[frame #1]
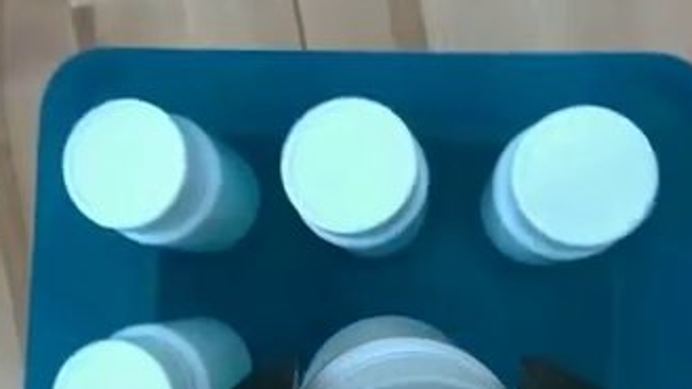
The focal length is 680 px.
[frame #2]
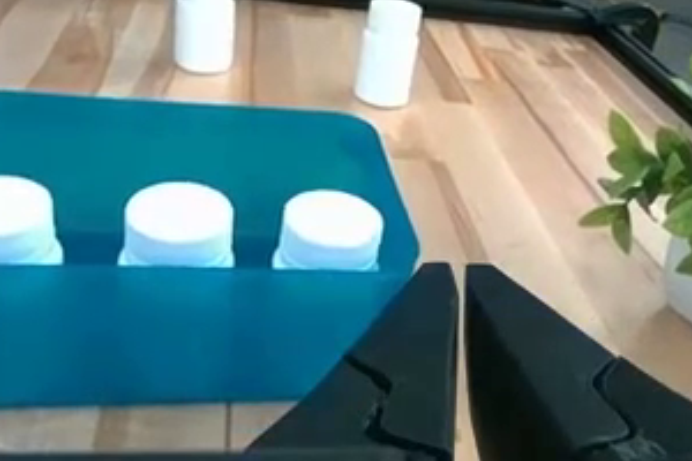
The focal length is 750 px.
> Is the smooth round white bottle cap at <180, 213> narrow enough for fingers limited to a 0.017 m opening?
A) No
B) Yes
A) No
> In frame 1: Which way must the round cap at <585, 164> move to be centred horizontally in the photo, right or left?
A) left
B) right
A) left
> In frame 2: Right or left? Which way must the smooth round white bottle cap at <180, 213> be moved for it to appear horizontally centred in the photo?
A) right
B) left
A) right
